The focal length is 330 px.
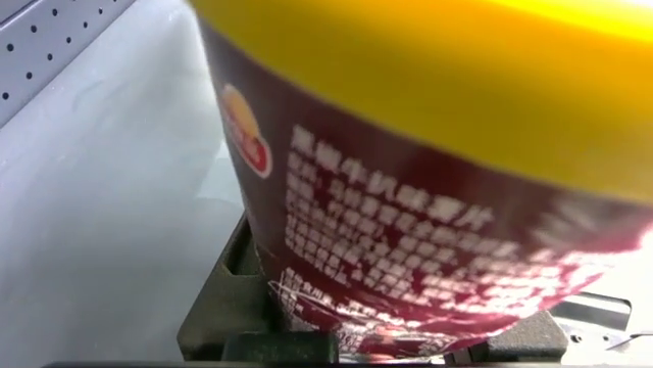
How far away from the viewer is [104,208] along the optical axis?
0.226 m

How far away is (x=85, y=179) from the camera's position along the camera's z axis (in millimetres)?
237
